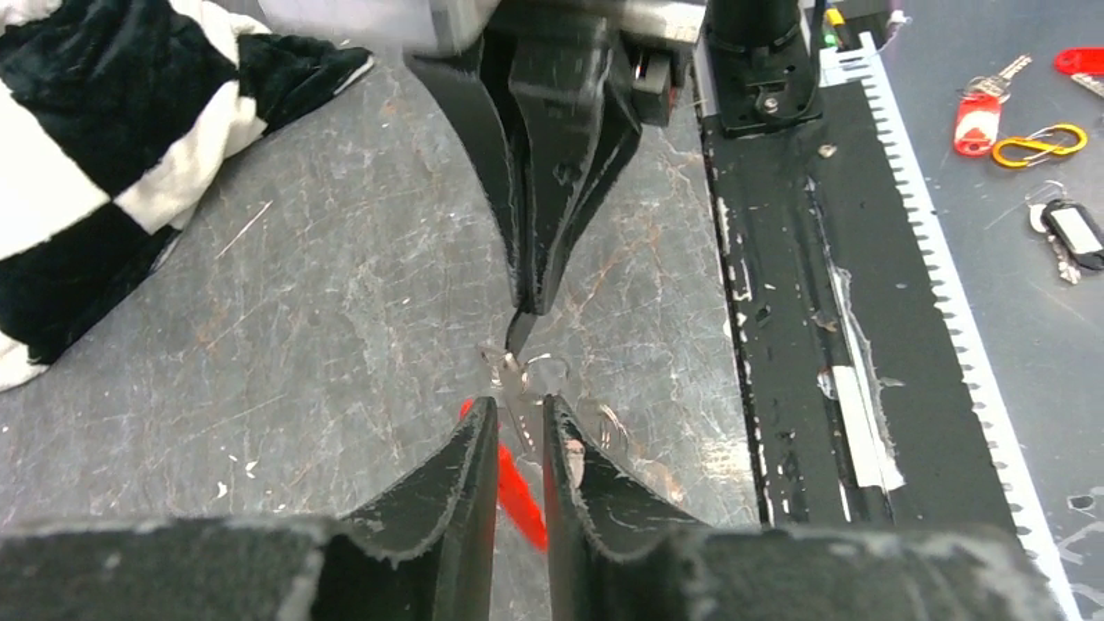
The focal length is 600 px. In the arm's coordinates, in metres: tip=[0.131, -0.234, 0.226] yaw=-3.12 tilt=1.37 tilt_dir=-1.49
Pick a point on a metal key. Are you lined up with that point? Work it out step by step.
Metal key: at (992, 83)
Where the gripper would land if lowered straight down: (631, 539)
Offset right in the picture ~ 0.268 m
Offset up in the picture ~ 0.277 m
Picture right, in the arm's axes = (cos(yaw), sin(yaw)) = (cos(-3.12), sin(-3.12)) = (-1.000, -0.022)
Picture up, in the arm's axes = (-sin(yaw), cos(yaw)) = (0.022, -1.000)
Move = offset right * picture right + offset up * picture up = 0.268 * (-1.000, -0.022) + 0.277 * (0.022, -1.000) = (-0.262, -0.283) m
New position = tip + move = (0.131, -0.234) + (-0.262, -0.283) = (-0.131, -0.517) m
Length of the move = sqrt((-0.262)**2 + (-0.283)**2) = 0.386 m
Lined up (within 0.02 m)? 0.386 >= 0.02, so no
